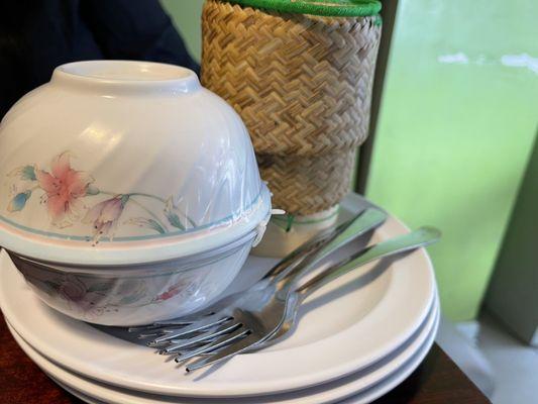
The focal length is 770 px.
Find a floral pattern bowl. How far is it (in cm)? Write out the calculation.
Location: (135, 286)
Opposite edges: (38, 294), (236, 274)
Apparent size = √((236 - 38)² + (294 - 274)²) = 199 px
Physical size ≈ 10.4 cm
Depth = focal length × physical size / apparent size = 770 × 10.4 / 199 = 40.2 cm
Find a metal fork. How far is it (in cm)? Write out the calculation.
Location: (295, 296)
Opposite edges: (188, 367), (432, 227)
Apparent size = √((432 - 188)² + (367 - 227)²) = 281 px
Physical size ≈ 17.0 cm
Depth = focal length × physical size / apparent size = 770 × 17.0 / 281 = 46.6 cm
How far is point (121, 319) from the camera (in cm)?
41.2
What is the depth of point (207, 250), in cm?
39.4
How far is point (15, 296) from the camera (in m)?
0.45
